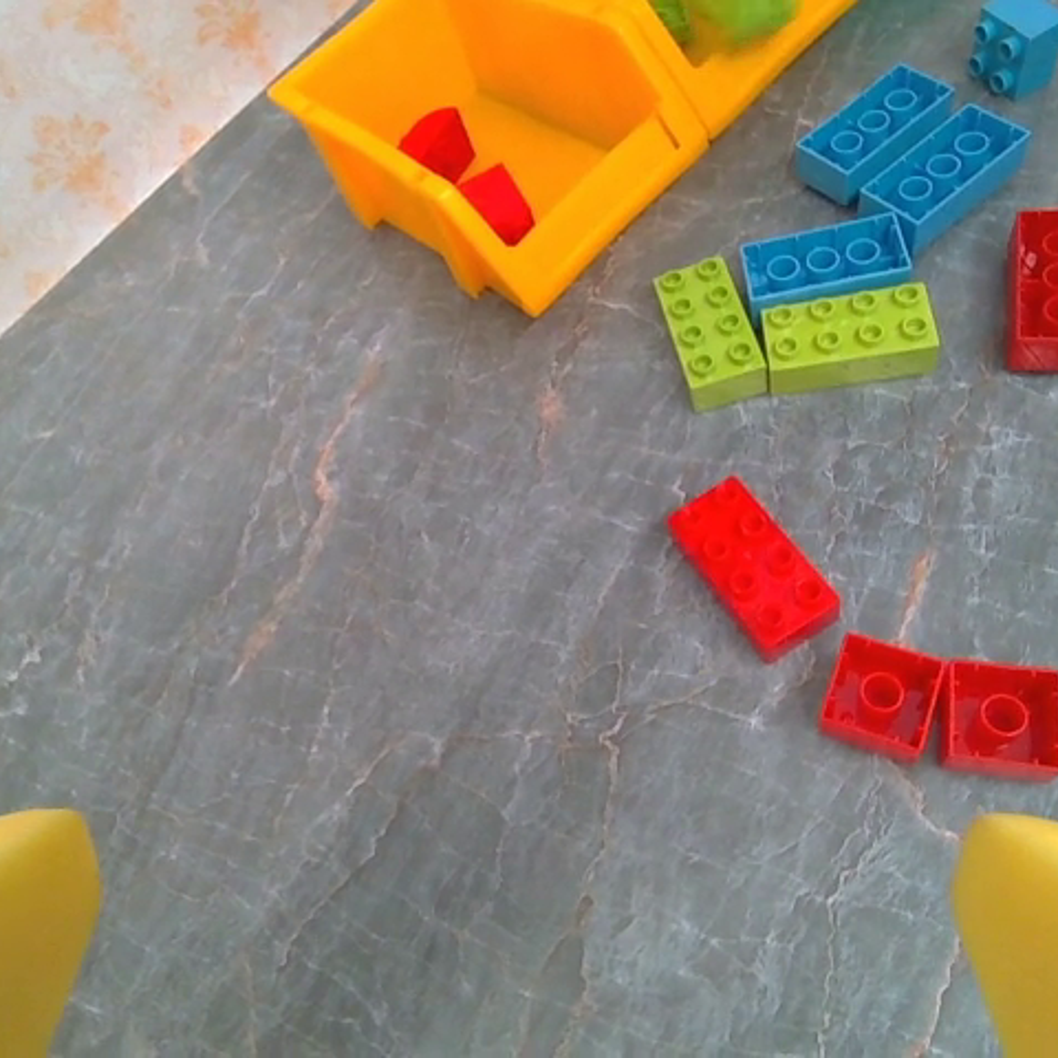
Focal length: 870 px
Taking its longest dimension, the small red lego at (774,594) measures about 2.5 inches.
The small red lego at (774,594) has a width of 1.3 inches.
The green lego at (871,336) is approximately 1.4 inches in width.
